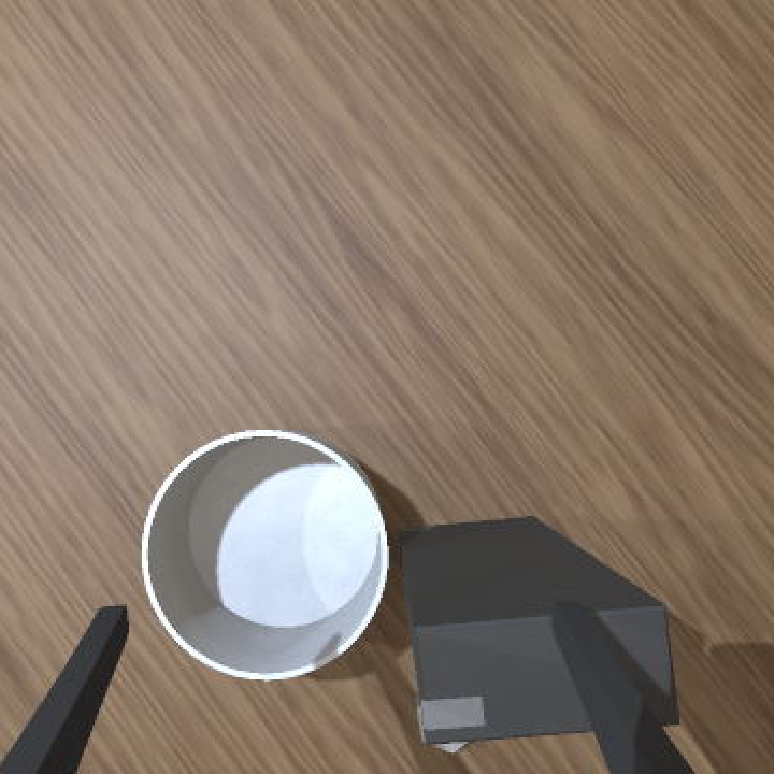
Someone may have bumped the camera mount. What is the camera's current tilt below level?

roughly 88°

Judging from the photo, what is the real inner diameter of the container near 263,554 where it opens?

roughly 69 mm

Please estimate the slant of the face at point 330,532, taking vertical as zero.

roughly 90°

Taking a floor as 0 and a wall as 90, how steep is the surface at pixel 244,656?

roughly 89°

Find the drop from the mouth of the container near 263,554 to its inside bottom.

roughly 44 mm

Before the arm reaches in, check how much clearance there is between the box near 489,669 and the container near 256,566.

roughly 4 mm

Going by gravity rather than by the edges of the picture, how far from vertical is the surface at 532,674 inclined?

roughly 90°

